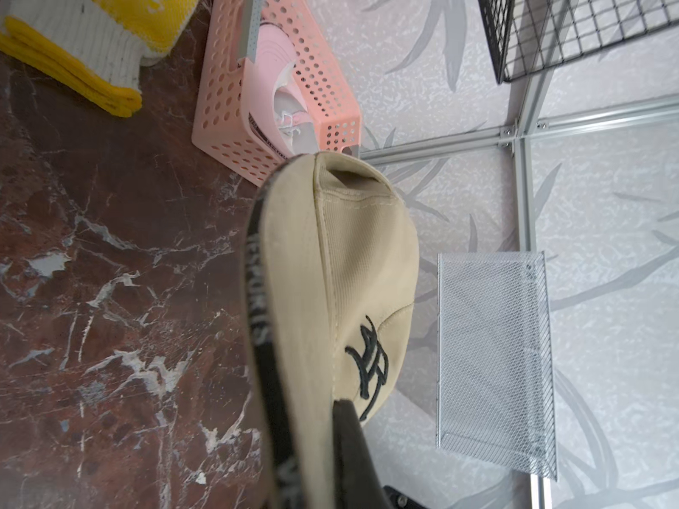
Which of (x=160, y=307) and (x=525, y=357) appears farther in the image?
(x=525, y=357)

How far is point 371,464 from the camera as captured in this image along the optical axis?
6.8 centimetres

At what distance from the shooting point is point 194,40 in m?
0.298

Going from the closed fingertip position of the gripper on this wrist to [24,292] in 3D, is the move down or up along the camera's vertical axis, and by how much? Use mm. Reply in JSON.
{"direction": "up", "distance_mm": 27}

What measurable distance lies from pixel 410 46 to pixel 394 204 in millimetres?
455

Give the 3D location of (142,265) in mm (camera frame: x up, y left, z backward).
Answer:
(-9, 174, -244)

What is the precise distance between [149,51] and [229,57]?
0.068m

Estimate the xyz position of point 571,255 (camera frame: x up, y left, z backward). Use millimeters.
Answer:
(-2, -475, -612)

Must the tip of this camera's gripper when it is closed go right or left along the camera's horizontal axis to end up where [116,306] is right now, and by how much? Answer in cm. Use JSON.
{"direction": "left", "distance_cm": 17.8}

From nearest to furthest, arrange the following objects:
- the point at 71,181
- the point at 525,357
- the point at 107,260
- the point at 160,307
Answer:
the point at 71,181
the point at 107,260
the point at 160,307
the point at 525,357

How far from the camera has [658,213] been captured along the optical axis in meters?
0.573

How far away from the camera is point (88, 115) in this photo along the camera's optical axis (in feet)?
0.685

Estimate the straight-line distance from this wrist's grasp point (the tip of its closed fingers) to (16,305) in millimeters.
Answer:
216

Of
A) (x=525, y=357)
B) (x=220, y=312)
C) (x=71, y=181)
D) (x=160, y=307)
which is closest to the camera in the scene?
(x=71, y=181)

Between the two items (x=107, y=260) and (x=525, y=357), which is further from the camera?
(x=525, y=357)

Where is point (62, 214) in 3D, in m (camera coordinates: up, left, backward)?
(0.027, 0.197, -0.193)

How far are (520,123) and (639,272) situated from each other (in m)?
0.349

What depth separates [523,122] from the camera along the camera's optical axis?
2.022 feet

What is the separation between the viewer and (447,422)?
0.596 metres

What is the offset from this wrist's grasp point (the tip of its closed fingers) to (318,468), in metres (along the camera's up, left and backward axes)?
(0.010, 0.000, 0.038)

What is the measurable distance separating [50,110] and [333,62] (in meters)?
0.356

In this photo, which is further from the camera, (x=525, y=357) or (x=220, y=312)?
(x=525, y=357)

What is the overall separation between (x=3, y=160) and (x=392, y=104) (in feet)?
2.018

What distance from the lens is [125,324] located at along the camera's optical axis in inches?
9.13

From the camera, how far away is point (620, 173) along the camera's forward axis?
1.989ft

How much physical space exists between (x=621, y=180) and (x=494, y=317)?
1.179 ft

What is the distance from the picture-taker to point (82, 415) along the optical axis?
203 millimetres
